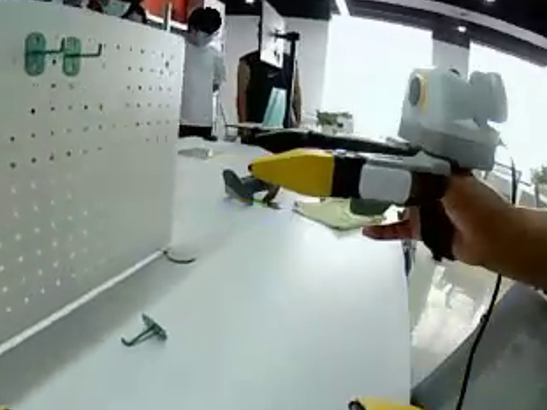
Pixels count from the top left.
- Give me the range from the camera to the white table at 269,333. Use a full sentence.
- The camera sees the white table at 269,333 at a depth of 0.455 m.
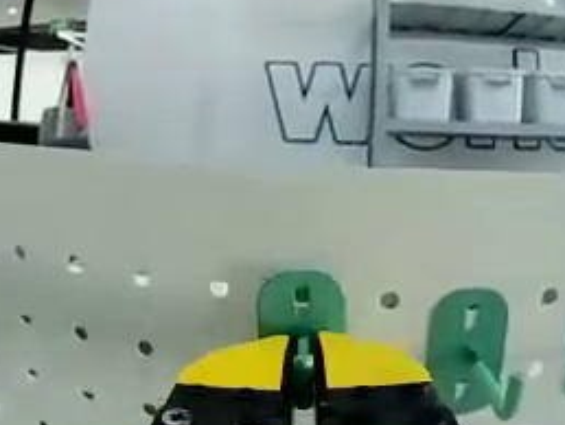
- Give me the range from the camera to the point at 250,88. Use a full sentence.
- The camera sees the point at 250,88 at a depth of 2.518 m.
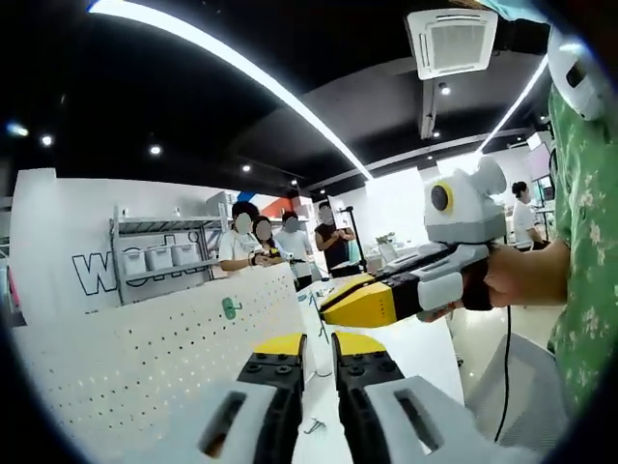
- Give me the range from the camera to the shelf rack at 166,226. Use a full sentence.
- The camera sees the shelf rack at 166,226 at a depth of 2.078 m.
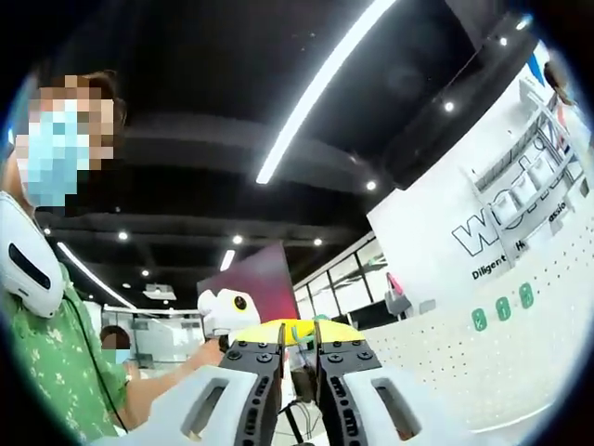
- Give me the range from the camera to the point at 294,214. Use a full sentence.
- The camera sees the point at 294,214 at a depth of 3.207 m.
